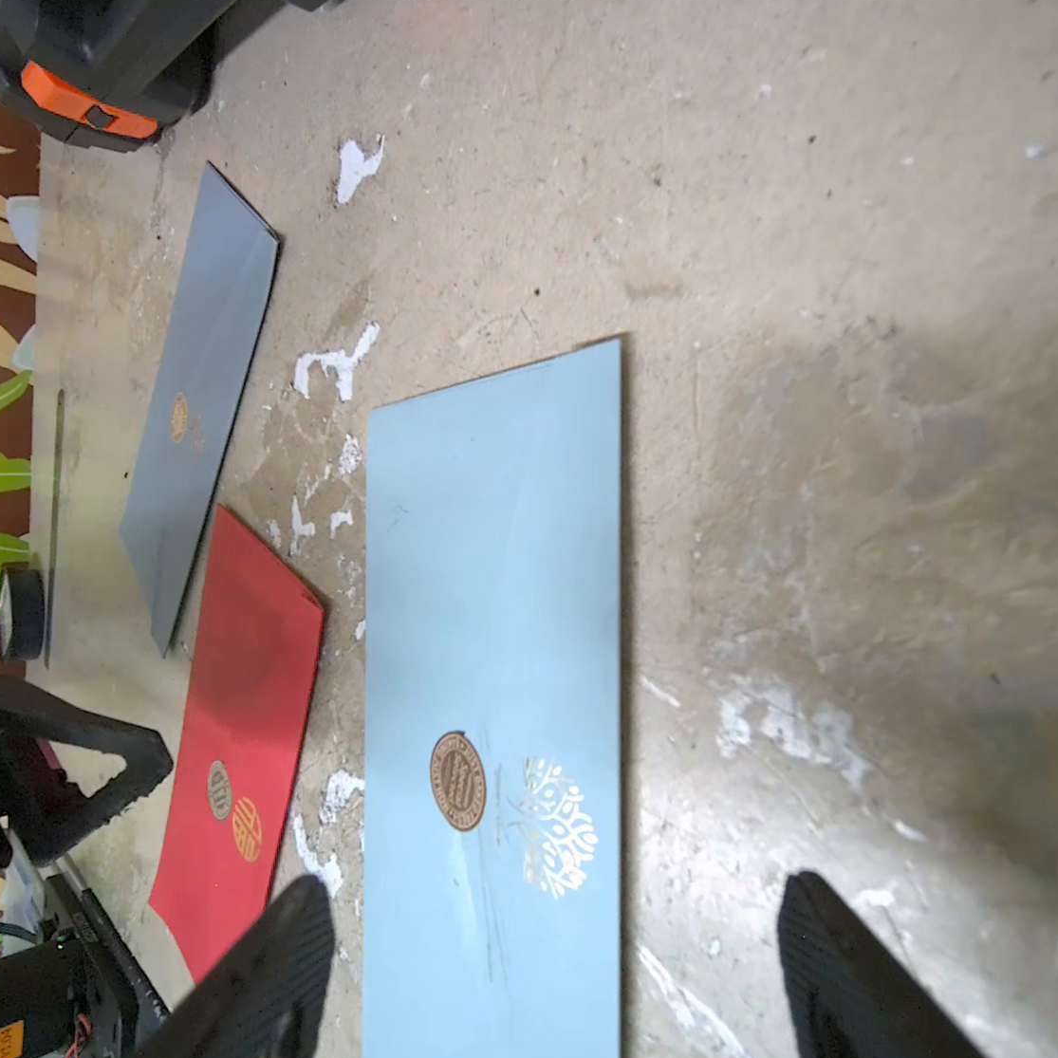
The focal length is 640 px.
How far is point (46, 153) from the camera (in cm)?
58.4
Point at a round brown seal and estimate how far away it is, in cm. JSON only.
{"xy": [455, 770], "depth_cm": 19.2}
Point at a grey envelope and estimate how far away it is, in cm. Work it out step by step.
Position in the image: (228, 265)
Edges: (149, 604), (244, 200)
Span in pixels = √((244 - 149)² + (604 - 200)²) = 415 px
Real span ≈ 21.5 cm
Depth = focal length × real span / span in pixels = 640 × 21.5 / 415 = 33.2 cm
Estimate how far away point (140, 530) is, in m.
0.38
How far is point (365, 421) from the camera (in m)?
0.23
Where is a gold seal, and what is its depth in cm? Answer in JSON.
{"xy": [247, 825], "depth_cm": 28.1}
